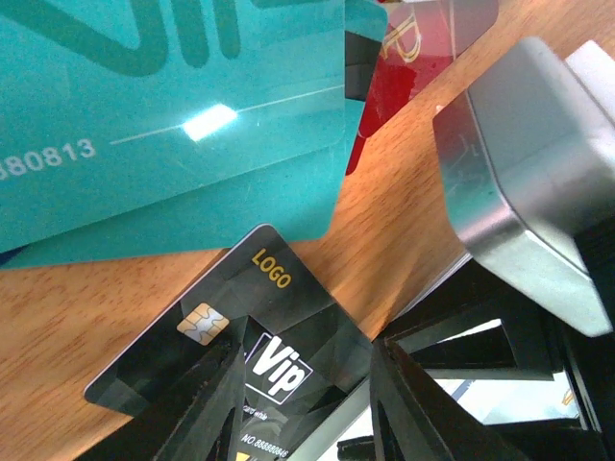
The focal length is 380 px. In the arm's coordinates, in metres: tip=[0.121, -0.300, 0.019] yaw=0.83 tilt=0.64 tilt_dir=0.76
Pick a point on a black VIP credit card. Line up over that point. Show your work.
Black VIP credit card: pixel (259, 298)
Going straight down, the gripper lands at: (280, 332)
Error right in the image ≈ -0.005 m
Error up in the image ≈ 0.014 m
Image right, in the arm's axes = (cos(yaw), sin(yaw)) = (cos(0.83), sin(0.83)) = (0.675, 0.738)
Image up, in the arm's axes = (-sin(yaw), cos(yaw)) = (-0.738, 0.675)
Move = error right · image right + error up · image up = -0.005 · (0.675, 0.738) + 0.014 · (-0.738, 0.675) = (-0.014, 0.006) m
Target = tip + move = (0.121, -0.300) + (-0.014, 0.006) = (0.107, -0.294) m
Distance to move = √((-0.014)² + 0.006²) = 0.015 m
Lined up before the move (within 0.02 m)? 0.015 < 0.02, so yes
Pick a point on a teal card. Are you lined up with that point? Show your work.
Teal card: pixel (139, 103)
Going straight down, the gripper lands at: (280, 332)
Error right in the image ≈ -0.025 m
Error up in the image ≈ 0.065 m
Image right, in the arm's axes = (cos(yaw), sin(yaw)) = (cos(0.83), sin(0.83)) = (0.675, 0.738)
Image up, in the arm's axes = (-sin(yaw), cos(yaw)) = (-0.738, 0.675)
Move = error right · image right + error up · image up = -0.025 · (0.675, 0.738) + 0.065 · (-0.738, 0.675) = (-0.065, 0.025) m
Target = tip + move = (0.121, -0.300) + (-0.065, 0.025) = (0.056, -0.275) m
Distance to move = √((-0.065)² + 0.025²) = 0.070 m
Lined up (within 0.02 m)? 0.070 ≥ 0.02, so no
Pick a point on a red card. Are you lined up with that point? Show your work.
Red card: pixel (428, 33)
Going straight down, the gripper lands at: (280, 332)
Error right in the image ≈ 0.044 m
Error up in the image ≈ 0.074 m
Image right, in the arm's axes = (cos(yaw), sin(yaw)) = (cos(0.83), sin(0.83)) = (0.675, 0.738)
Image up, in the arm's axes = (-sin(yaw), cos(yaw)) = (-0.738, 0.675)
Move = error right · image right + error up · image up = 0.044 · (0.675, 0.738) + 0.074 · (-0.738, 0.675) = (-0.025, 0.082) m
Target = tip + move = (0.121, -0.300) + (-0.025, 0.082) = (0.096, -0.218) m
Distance to move = √((-0.025)² + 0.082²) = 0.086 m
Lined up (within 0.02 m)? 0.086 ≥ 0.02, so no
